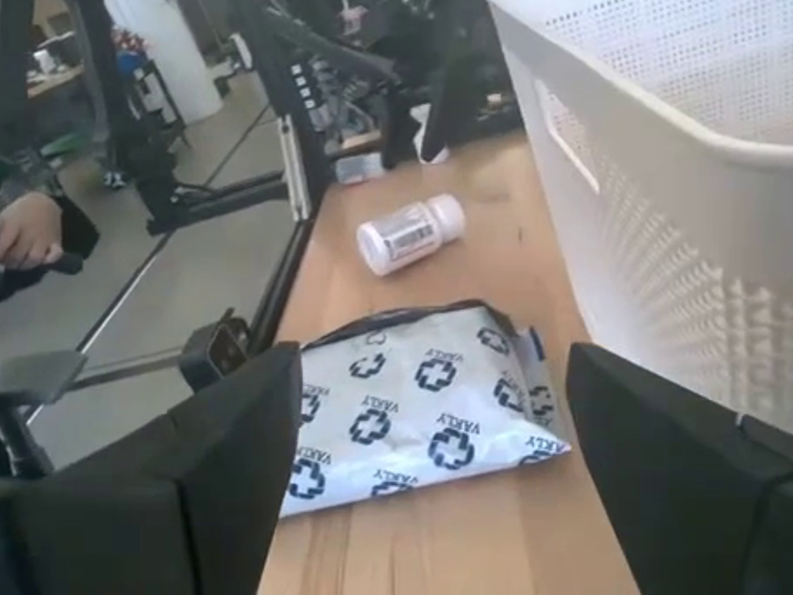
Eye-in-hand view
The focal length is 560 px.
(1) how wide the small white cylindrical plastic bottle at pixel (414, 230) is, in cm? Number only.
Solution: 4.8
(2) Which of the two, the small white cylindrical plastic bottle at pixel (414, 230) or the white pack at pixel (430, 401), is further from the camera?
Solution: small white cylindrical plastic bottle
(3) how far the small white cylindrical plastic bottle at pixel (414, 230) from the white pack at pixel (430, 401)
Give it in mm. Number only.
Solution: 235
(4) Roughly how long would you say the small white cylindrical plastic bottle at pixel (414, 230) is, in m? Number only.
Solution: 0.103
